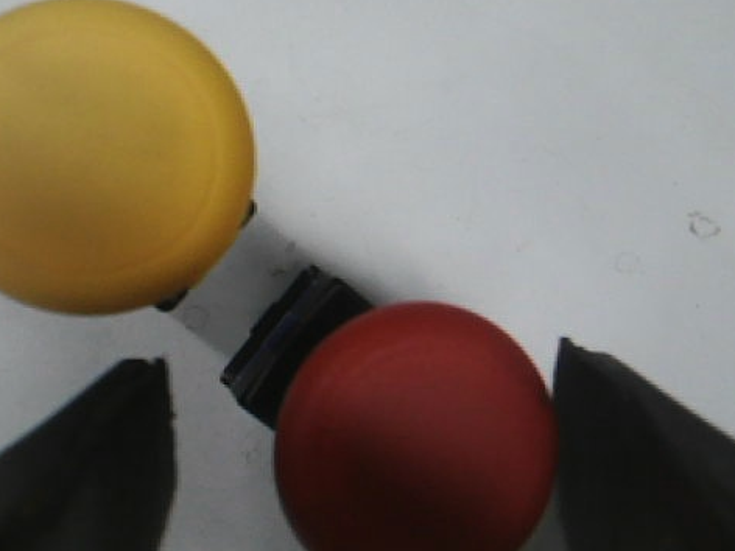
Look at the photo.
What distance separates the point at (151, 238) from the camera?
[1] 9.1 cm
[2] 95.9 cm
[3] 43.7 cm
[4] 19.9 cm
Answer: 1
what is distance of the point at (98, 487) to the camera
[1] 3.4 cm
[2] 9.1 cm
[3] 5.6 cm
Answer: 2
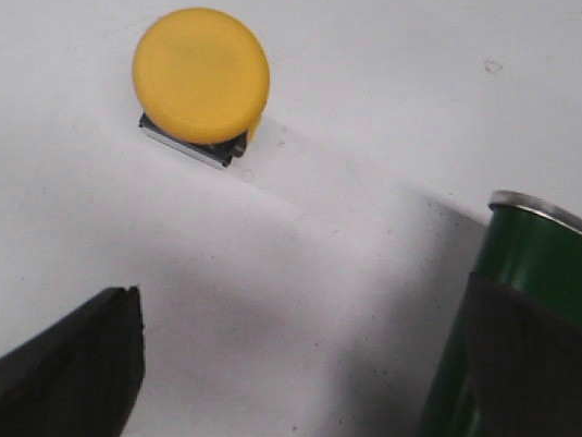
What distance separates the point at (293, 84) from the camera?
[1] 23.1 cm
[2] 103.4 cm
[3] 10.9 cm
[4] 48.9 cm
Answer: 1
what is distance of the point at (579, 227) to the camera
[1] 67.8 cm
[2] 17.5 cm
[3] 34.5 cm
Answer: 2
